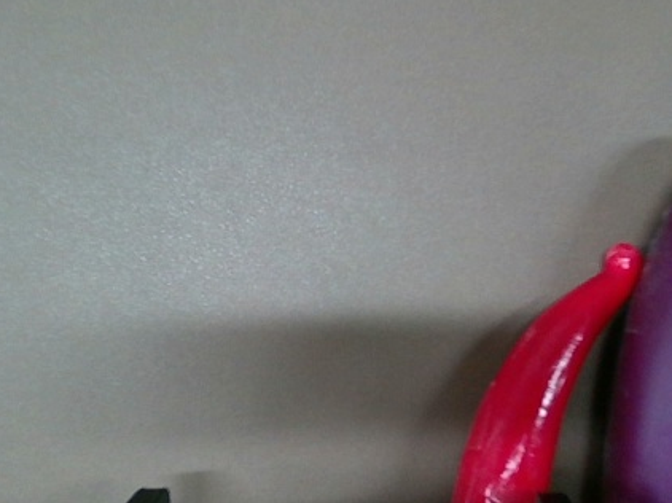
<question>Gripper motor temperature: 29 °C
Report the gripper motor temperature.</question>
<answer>29 °C</answer>
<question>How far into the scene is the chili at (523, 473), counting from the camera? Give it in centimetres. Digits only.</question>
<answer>14.3</answer>
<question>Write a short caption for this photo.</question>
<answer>Chili-shaped object beside a purple object</answer>
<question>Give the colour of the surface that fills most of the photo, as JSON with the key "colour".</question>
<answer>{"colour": "grey"}</answer>
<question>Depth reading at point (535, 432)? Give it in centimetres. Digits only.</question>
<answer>14.5</answer>
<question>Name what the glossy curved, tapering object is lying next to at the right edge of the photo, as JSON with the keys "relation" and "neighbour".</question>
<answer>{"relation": "next to", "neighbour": "smooth purple object"}</answer>
